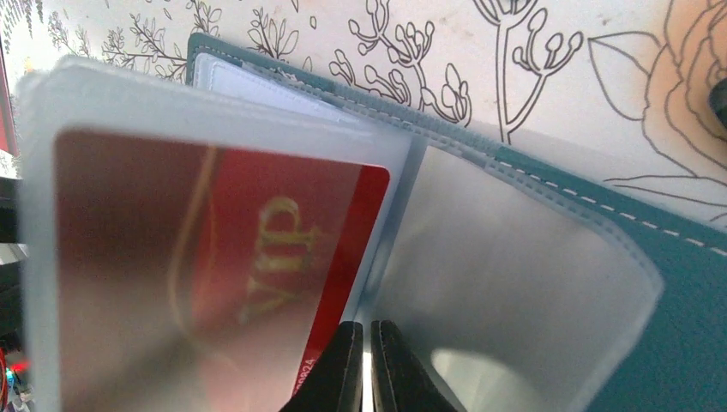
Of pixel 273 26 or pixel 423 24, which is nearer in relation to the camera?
pixel 423 24

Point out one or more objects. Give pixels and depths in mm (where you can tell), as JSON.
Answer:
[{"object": "clear sleeve", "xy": [129, 215]}, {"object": "red card", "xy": [283, 222], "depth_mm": 74}]

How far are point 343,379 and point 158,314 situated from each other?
35 mm

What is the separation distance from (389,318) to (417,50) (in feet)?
0.210

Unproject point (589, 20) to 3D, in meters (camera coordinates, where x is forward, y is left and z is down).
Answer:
(0.062, -0.038, -0.032)

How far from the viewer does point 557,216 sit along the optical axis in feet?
0.226

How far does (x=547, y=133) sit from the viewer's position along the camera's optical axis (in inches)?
2.71

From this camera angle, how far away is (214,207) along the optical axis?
0.063m

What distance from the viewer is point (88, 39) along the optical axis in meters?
0.163

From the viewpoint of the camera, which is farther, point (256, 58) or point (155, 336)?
point (256, 58)

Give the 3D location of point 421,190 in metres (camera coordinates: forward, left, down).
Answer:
(0.083, -0.013, -0.004)

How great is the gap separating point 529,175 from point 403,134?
0.028 m

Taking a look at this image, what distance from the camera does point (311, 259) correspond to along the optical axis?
83mm

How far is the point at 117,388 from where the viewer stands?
0.214 feet

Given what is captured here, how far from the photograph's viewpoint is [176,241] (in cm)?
6.1

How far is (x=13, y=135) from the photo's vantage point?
0.242 meters

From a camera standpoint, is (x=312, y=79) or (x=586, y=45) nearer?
(x=586, y=45)

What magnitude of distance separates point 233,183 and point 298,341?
48 millimetres
